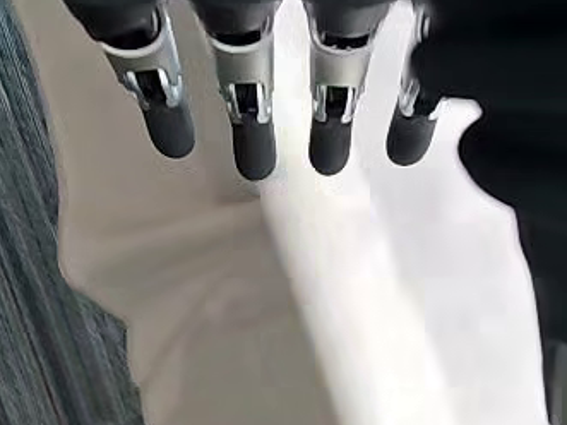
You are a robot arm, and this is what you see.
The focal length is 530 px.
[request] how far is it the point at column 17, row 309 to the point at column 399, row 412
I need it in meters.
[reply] roughly 0.495 m
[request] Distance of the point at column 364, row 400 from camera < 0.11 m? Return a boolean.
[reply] False
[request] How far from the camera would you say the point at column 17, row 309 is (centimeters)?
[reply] 59.7 cm, roughly.
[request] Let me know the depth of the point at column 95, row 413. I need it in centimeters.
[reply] Close to 59.7 cm.
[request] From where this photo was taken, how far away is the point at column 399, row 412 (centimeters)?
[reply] Somewhere near 23.7 cm.
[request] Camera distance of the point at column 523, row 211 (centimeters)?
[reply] Somewhere near 6.0 cm.
